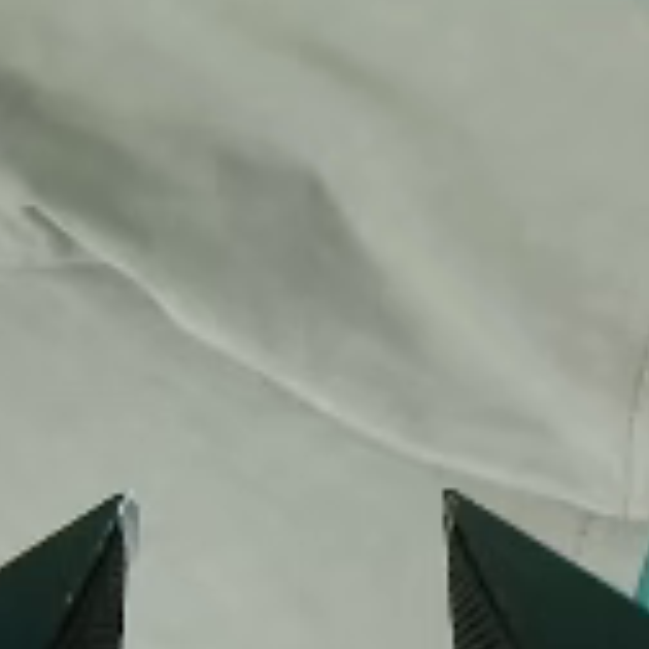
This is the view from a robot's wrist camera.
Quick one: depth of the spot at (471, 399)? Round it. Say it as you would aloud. thirty-six centimetres
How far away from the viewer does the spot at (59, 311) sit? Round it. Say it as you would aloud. forty-one centimetres
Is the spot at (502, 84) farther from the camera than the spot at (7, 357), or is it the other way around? the spot at (7, 357)
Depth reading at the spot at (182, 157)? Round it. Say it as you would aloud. thirty-eight centimetres
